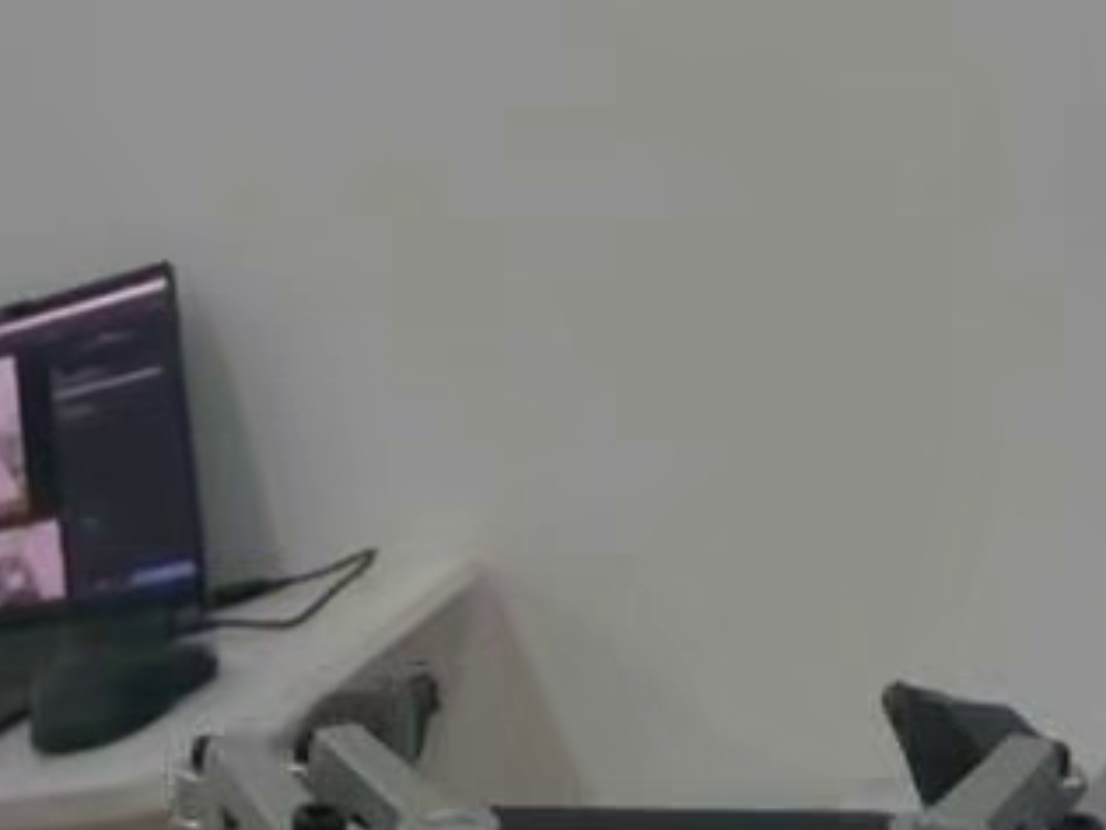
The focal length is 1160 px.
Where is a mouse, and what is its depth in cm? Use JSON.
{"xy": [120, 691], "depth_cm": 57.2}
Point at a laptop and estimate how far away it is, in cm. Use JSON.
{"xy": [5, 453], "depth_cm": 88.3}
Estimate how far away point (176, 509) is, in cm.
83.3
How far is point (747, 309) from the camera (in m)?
0.74
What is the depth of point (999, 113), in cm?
68.6
